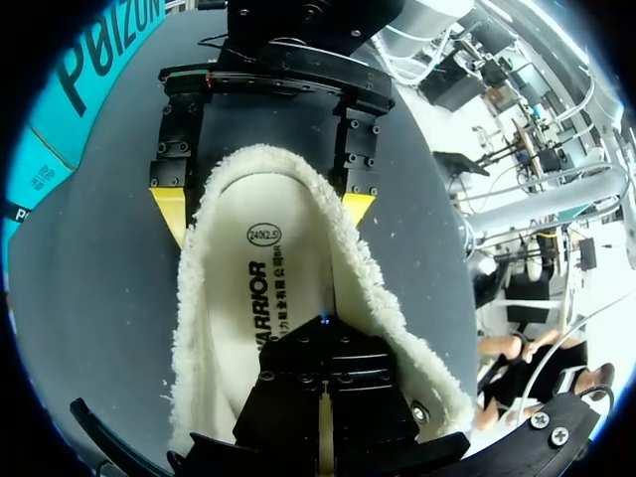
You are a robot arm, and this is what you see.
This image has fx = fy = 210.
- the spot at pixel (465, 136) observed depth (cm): 171.9
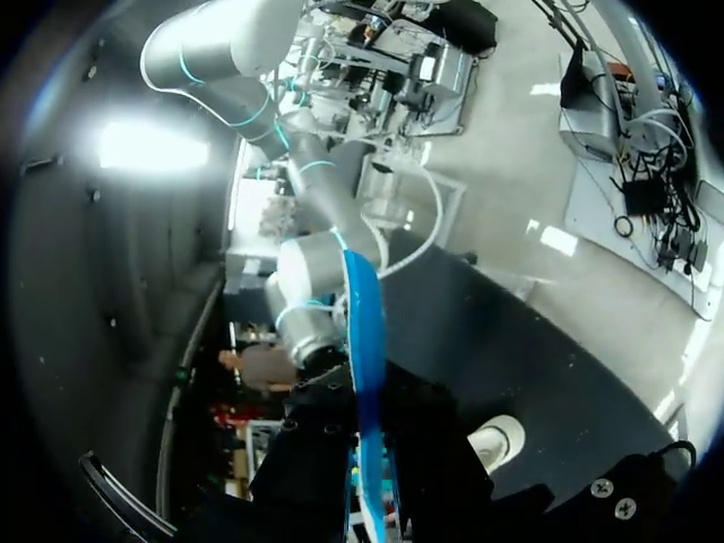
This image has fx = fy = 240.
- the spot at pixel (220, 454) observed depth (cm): 175.4
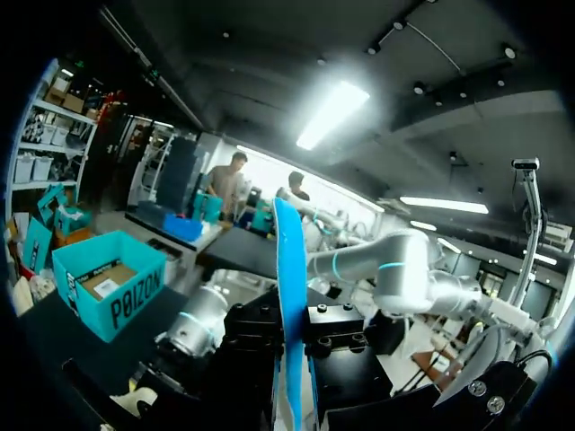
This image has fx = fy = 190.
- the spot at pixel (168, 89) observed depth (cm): 236.7
